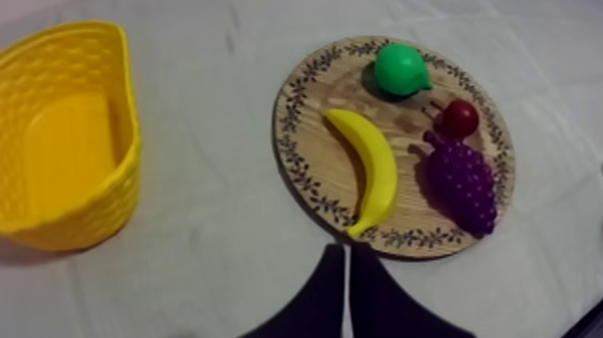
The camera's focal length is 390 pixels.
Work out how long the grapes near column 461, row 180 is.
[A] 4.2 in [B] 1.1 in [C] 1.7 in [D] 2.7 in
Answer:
[A] 4.2 in
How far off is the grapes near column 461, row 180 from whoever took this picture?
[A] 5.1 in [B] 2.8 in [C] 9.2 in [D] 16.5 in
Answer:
[D] 16.5 in
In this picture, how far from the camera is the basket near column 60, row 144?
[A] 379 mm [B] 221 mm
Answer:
[A] 379 mm
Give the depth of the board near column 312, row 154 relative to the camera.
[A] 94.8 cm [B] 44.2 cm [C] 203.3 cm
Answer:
[B] 44.2 cm
